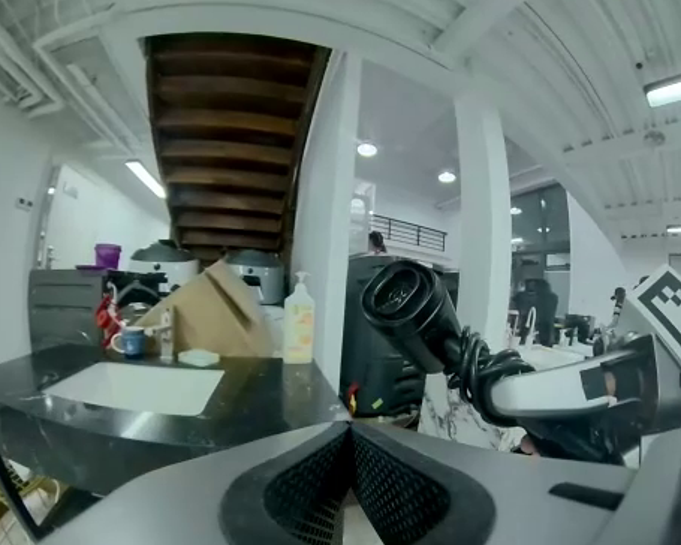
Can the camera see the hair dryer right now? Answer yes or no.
yes

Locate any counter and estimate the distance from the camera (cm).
(244, 400), 41.4 cm

